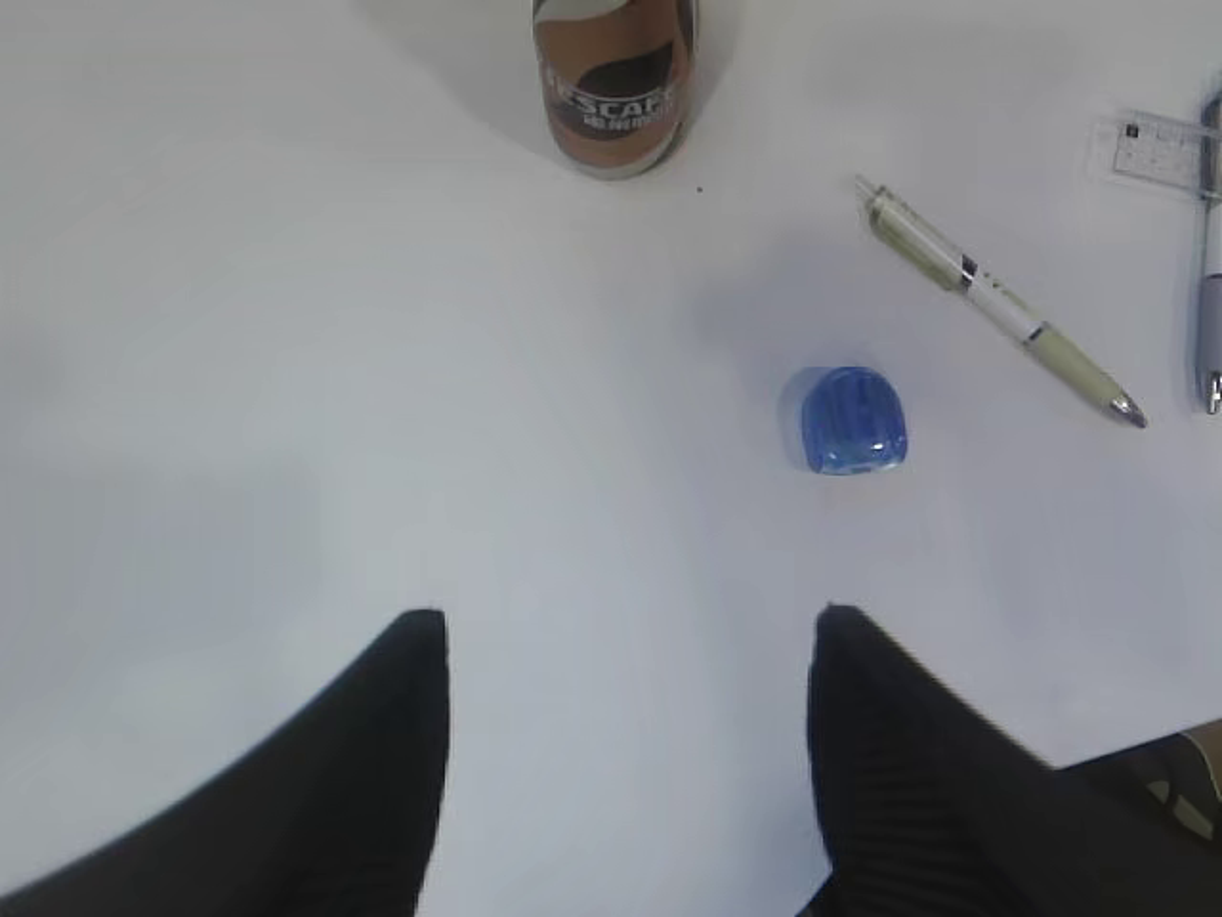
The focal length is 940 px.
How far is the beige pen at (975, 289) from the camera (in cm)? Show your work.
Physical size ≈ 14.4 cm
Opposite edges: (858, 191), (1141, 427)
Size in the image = √((1141 - 858)² + (427 - 191)²) = 368 px
Depth = focal length × physical size / size in the image = 940 × 14.4 / 368 = 36.8 cm
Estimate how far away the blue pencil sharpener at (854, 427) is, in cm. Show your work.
Physical size ≈ 4.0 cm
Opposite edges: (854, 367), (854, 472)
Size in the image = 472 - 367 = 105 px
Depth = focal length × physical size / size in the image = 940 × 4.0 / 105 = 35.8 cm
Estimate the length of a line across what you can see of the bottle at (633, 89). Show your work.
Physical size ≈ 5.3 cm
Opposite edges: (543, 89), (690, 89)
Size in the image = 690 - 543 = 147 px
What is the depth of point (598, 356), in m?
0.38
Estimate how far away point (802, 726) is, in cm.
35.2
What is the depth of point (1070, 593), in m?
0.36
